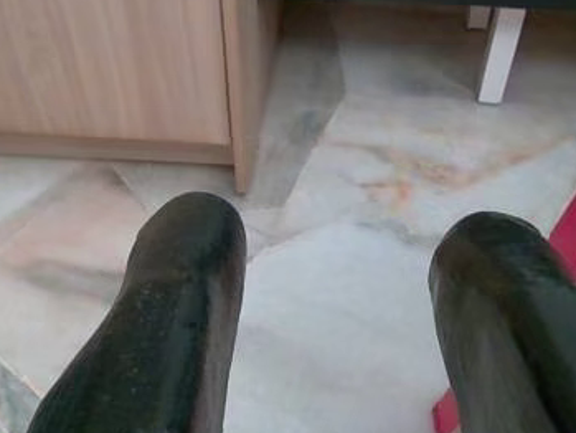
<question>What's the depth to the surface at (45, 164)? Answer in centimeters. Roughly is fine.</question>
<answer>Roughly 100 cm.</answer>
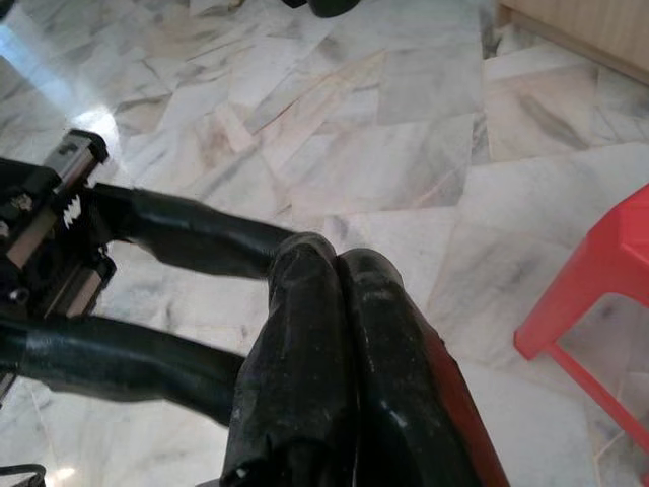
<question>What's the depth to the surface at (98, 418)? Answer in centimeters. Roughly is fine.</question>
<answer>Roughly 103 cm.</answer>
